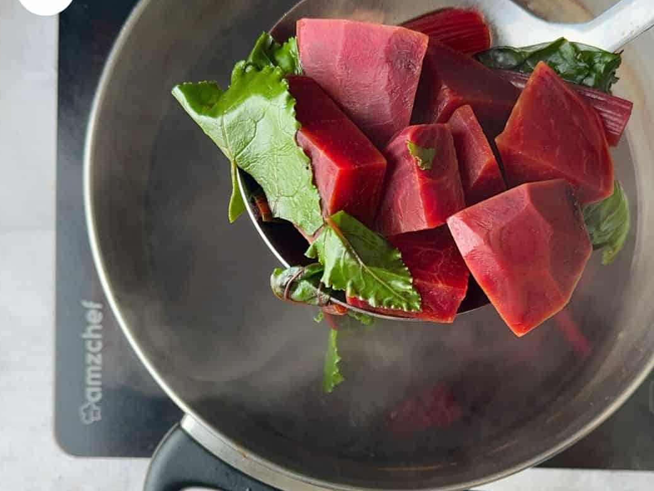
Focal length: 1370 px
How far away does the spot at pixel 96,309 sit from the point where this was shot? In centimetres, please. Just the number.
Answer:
60.9
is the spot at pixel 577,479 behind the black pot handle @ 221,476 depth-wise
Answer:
Yes.
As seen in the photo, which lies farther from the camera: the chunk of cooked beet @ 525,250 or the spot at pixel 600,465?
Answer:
spot at pixel 600,465
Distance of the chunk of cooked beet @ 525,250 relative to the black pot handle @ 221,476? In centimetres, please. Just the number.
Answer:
15.1
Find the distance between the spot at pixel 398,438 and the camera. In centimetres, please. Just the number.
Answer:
57.4
